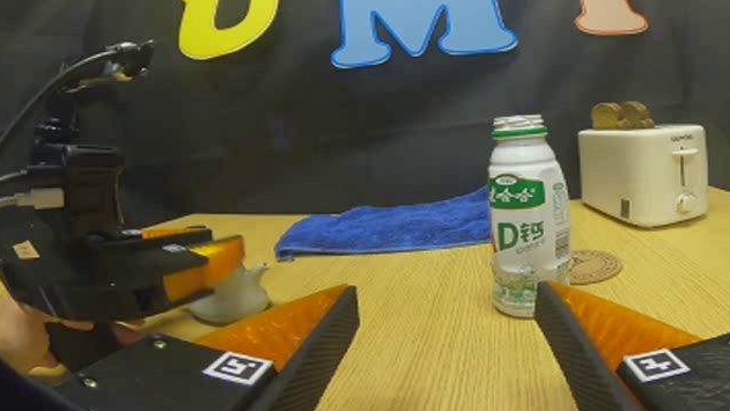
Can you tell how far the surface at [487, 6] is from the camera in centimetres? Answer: 51.7 cm
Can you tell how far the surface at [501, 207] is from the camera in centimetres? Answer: 23.4 cm
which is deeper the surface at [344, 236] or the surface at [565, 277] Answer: the surface at [344, 236]
